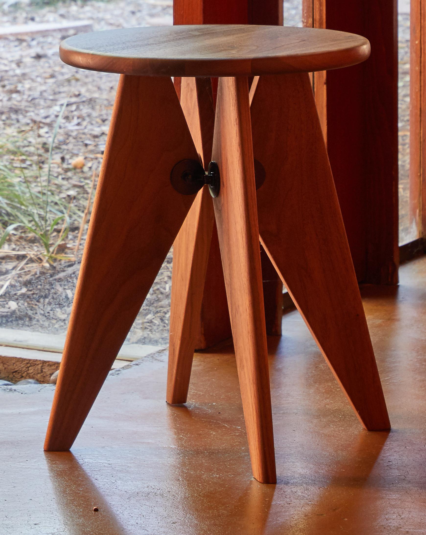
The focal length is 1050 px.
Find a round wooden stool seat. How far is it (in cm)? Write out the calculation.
Location: (214, 50)
Endpoints: (60, 52), (368, 50)
Span in the image = sqrt((368 - 60)^2 + (52 - 50)^2) = 308 px
True span ≈ 32.5 cm
Distance = focal length * true span / span in the image = 1050 * 32.5 / 308 = 110.8 cm
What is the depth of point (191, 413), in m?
1.36
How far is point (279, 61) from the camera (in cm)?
106.2
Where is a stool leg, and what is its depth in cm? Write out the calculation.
Location: (244, 267)
Endpoints: (228, 77), (264, 482)
Span in the image = sqrt((264 - 228)^2 + (482 - 77)^2) = 407 px
True span ≈ 44.0 cm
Distance = focal length * true span / span in the image = 1050 * 44.0 / 407 = 113.5 cm
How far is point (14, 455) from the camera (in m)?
1.23
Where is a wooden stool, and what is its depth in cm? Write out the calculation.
Location: (241, 214)
Endpoints: (215, 28), (260, 481)
Span in the image = sqrt((260 - 215)^2 + (481 - 28)^2) = 455 px
True span ≈ 52.1 cm
Distance = focal length * true span / span in the image = 1050 * 52.1 / 455 = 120.2 cm
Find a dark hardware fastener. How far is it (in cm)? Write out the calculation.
Location: (200, 178)
Endpoints: (170, 178), (264, 175)
Span in the image = sqrt((264 - 170)^2 + (178 - 175)^2) = 94 px
True span ≈ 10.8 cm
Distance = focal length * true span / span in the image = 1050 * 10.8 / 94 = 120.6 cm
